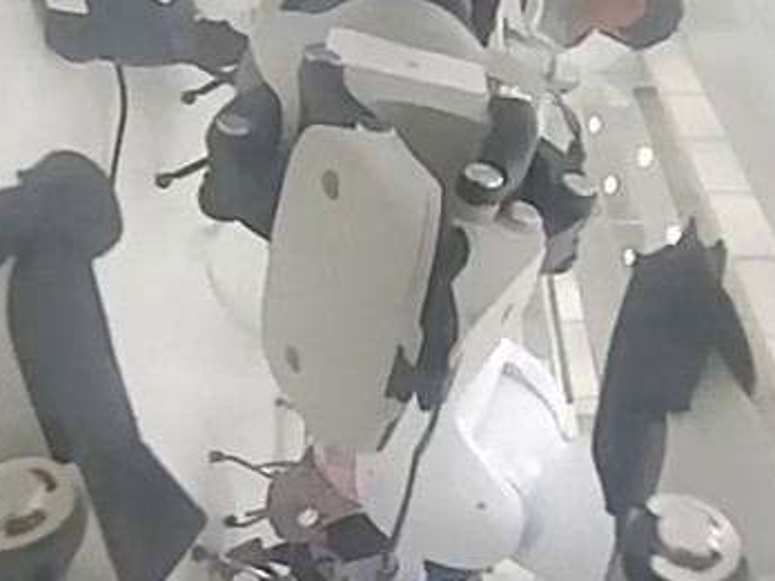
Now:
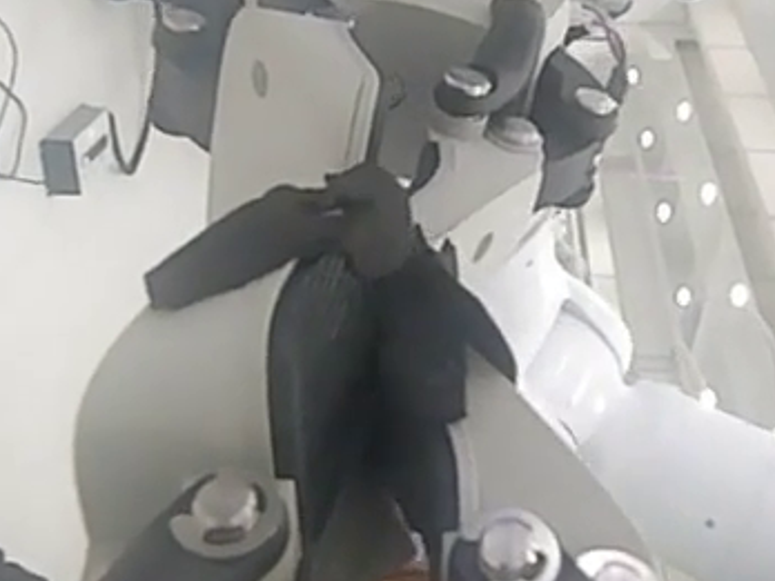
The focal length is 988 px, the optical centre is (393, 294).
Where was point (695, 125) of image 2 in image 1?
[657, 170]
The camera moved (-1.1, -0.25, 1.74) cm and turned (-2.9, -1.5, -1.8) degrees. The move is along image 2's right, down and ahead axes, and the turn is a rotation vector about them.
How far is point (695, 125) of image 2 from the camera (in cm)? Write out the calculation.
Same point in image 1: (657, 170)
Lens distortion: small
Without the rotation = (657, 170) rotated by (2.9, 1.5, 1.8) degrees = (692, 127)
Parallax in x = 692 - 695 = -3 px, too small to triangulate
Depth ≈ 652.3 cm
